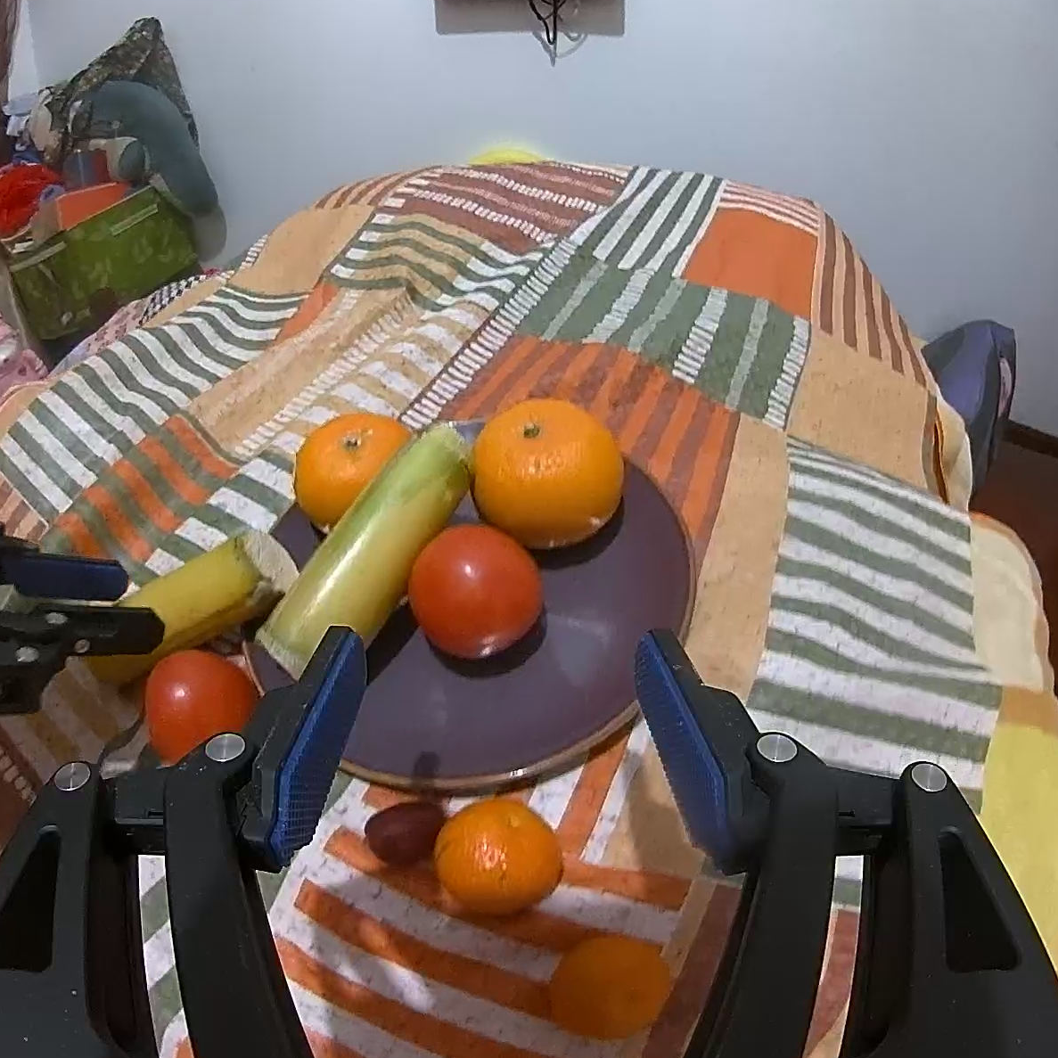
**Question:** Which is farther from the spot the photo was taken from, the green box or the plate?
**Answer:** The green box is the more distant one.

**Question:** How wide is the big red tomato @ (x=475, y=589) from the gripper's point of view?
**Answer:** It's about 4.6cm across.

